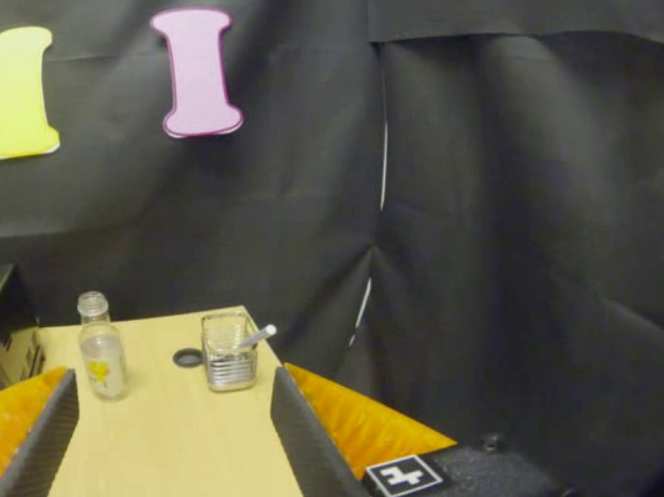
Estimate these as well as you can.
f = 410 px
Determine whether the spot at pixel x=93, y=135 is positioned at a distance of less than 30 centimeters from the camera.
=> no
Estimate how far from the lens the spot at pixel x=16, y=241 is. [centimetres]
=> 60.8
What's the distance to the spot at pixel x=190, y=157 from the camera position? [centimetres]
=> 74.2
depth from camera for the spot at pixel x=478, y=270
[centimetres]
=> 78.7
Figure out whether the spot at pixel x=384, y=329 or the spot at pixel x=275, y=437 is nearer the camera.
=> spot at pixel x=275, y=437
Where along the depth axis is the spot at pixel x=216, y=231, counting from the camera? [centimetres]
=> 82.7
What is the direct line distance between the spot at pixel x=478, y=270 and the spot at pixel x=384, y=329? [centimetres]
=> 36.4
